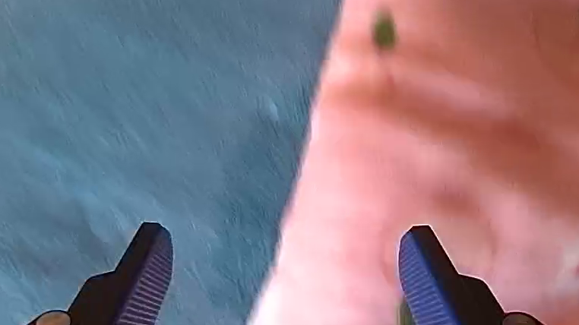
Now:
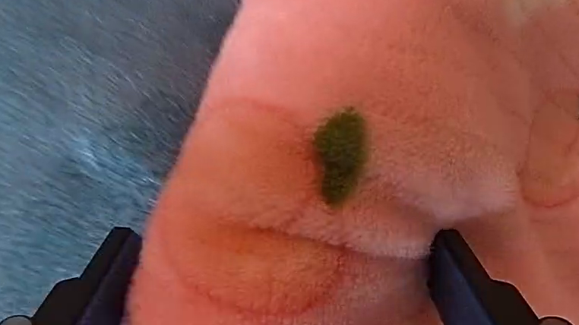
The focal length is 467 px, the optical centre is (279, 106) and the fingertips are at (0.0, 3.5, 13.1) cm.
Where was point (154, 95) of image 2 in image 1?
[307, 73]
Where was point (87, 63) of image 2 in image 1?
[267, 62]
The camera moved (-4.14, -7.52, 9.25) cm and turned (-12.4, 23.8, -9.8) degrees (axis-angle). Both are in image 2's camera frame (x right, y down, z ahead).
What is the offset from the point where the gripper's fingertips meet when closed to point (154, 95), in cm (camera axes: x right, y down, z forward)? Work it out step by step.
In image 1: (307, 73)
Lens distortion: small
Corrected for the turn = (307, 73) rotated by (12.4, -23.8, 9.8) degrees = (118, -50)
Shift in y = -50 - 95 = -145 px
Pixels from centre = -50 - 106 = -156 px
Depth = (focal length × move down - pixels from centre × move ahead) / shift = (467 × (-7.52) - (-156) × 9.25) / (-145) = (-3511.84 - (-1443)) / (-145) = -2068.84 / (-145) = 14.3 cm
Right of the camera = (x - centre x) × depth / focal length = (154 - 279) × 14.3 / 467 = -3.8 cm
Down from the camera = (y - centre y) × depth / focal length = (95 - 106) × 14.3 / 467 = -0.3 cm
Offset = (right, down, depth) - fingertips = (-3.8, -0.3, 14.3) - (0.0, 3.5, 13.1) = (-3.8, -3.8, 1.2) cm
If I closed now, would that point be between the fingertips? no
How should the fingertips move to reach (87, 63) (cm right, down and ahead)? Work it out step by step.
In image 1: (267, 62)
Lens distortion: significant, but it mostly cancels in the depth
Corrected for the turn = (267, 62) rotated by (12.4, -23.8, 9.8) degrees = (72, -75)
Shift in y = -75 - 63 = -138 px
Pixels from centre = -75 - 106 = -181 px
Depth = (focal length × move down - pixels from centre × move ahead) / shift = (467 × (-7.52) - (-181) × 9.25) / (-138) = (-3511.84 - (-1674.25)) / (-138) = -1837.59 / (-138) = 13.3 cm
Right of the camera ≈ -5.8 cm
Down from the camera ≈ -1.3 cm
Offset = (right, down, depth) - fingertips = (-5.8, -1.3, 13.3) - (0.0, 3.5, 13.1) = (-5.8, -4.8, 0.2) cm
If I closed now, would that point be between the fingertips? no
